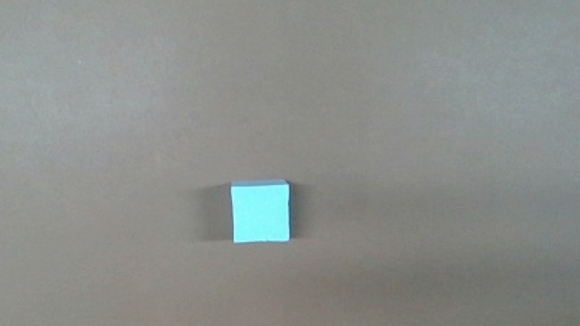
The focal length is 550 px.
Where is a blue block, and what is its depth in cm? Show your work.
Location: (258, 202)
Edges: (259, 181), (261, 241)
Size in the image = √((261 - 259)² + (241 - 181)²) = 60 px
Actual size ≈ 6.4 cm
Distance = focal length × actual size / size in the image = 550 × 6.4 / 60 = 58.7 cm
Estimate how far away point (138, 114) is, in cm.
62.5
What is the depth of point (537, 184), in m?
0.62
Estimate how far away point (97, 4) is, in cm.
60.8
